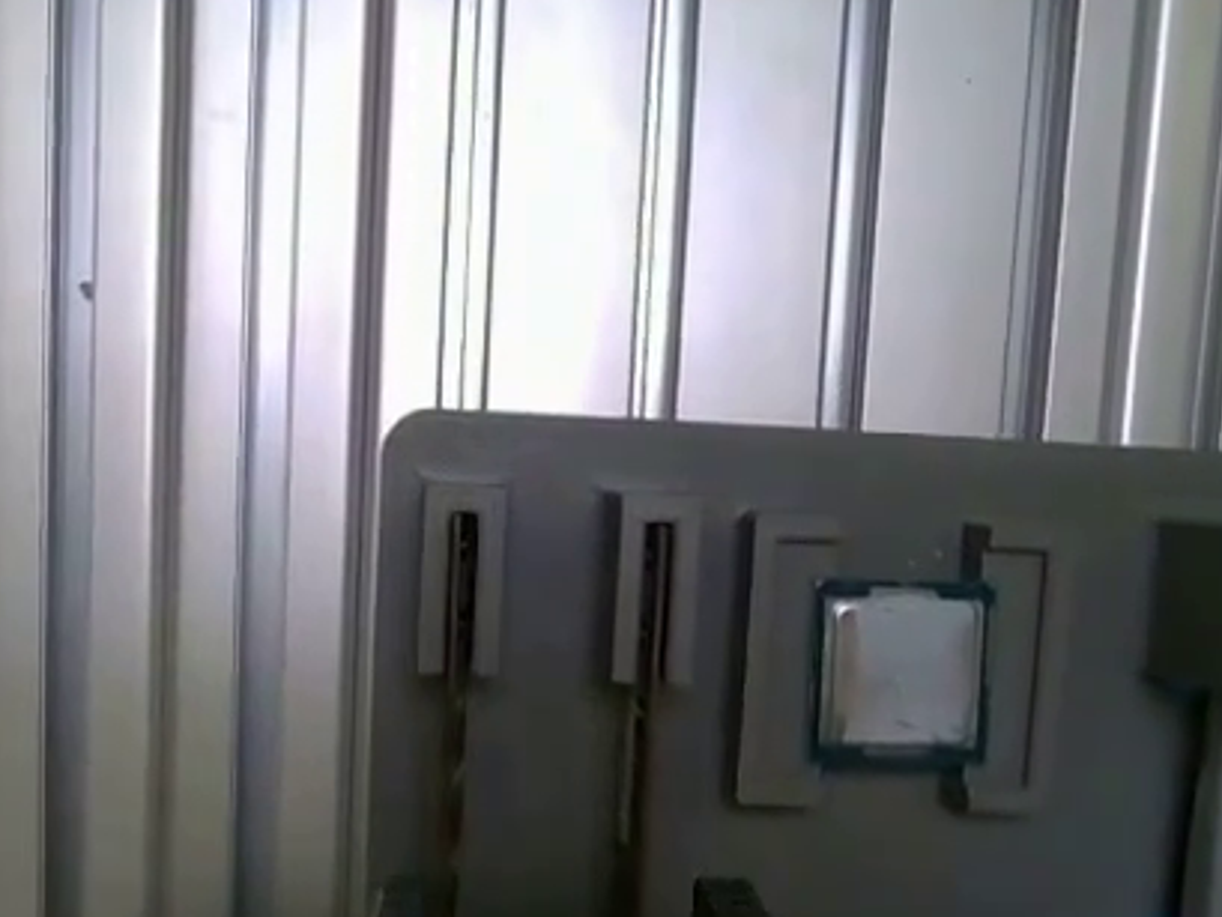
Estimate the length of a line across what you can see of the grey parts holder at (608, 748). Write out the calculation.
Real span ≈ 16.9 cm
Opposite edges: (372, 804), (1175, 844)
Span in pixels = √((1175 − 372)² + (844 − 804)²) = 804 px
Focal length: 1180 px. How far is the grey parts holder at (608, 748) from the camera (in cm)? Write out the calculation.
Depth = focal length × real span / span in pixels = 1180 × 16.9 / 804 = 24.8 cm
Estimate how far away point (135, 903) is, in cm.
24.9
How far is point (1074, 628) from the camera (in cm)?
24.2
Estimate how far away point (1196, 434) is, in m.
0.249
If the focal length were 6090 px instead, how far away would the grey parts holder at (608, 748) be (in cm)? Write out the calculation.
Depth = focal length × real span / span in pixels = 6090 × 16.9 / 804 = 128.0 cm
